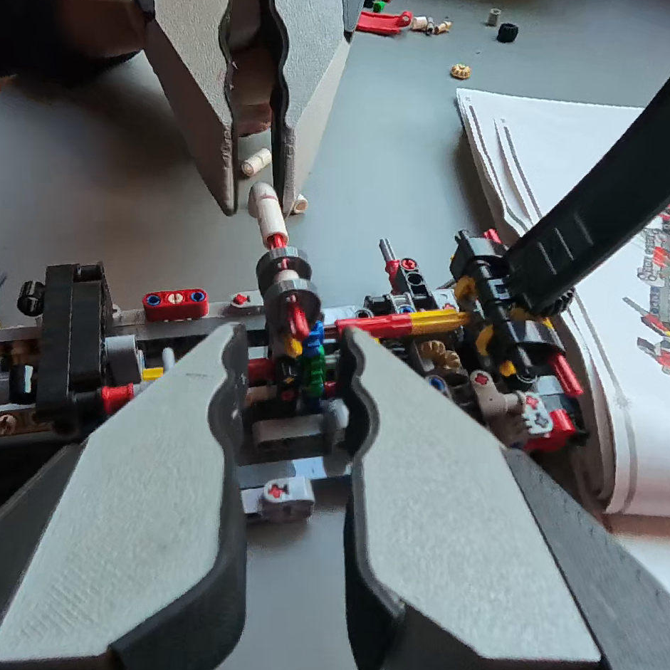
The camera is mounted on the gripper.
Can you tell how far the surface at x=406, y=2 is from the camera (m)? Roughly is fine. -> 0.46 m.
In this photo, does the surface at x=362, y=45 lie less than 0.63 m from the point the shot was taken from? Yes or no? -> Yes.
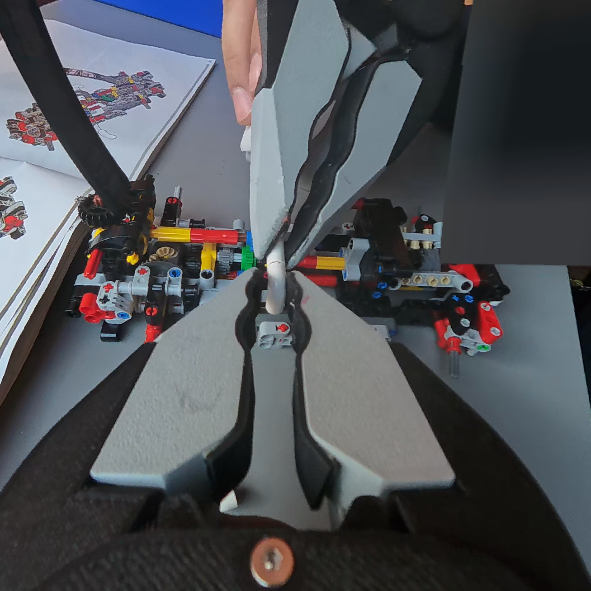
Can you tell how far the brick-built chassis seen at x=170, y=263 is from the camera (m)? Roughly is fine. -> 0.19 m.
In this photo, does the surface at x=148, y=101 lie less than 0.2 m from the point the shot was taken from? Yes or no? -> No.
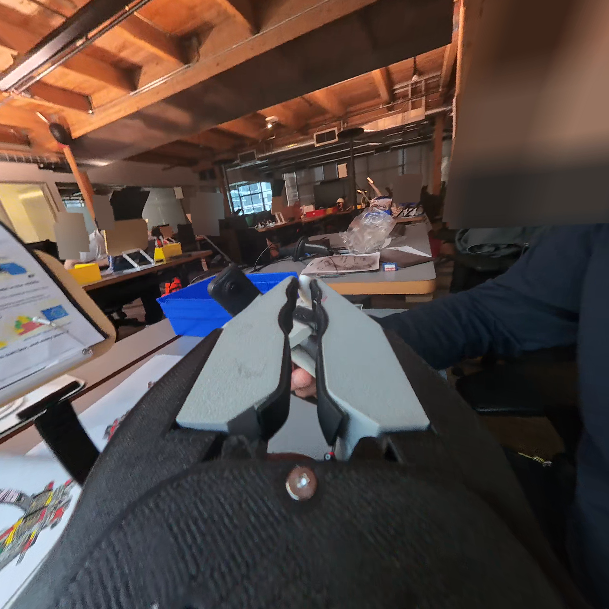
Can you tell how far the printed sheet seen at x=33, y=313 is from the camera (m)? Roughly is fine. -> 0.43 m.
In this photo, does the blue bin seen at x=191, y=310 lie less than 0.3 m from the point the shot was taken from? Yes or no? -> No.
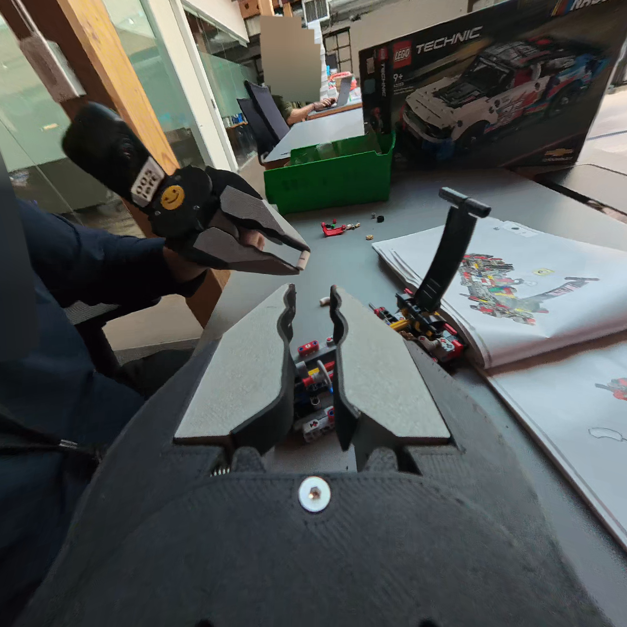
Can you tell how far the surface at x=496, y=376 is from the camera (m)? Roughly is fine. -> 0.23 m.
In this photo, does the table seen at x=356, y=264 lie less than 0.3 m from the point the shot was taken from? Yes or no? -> No.
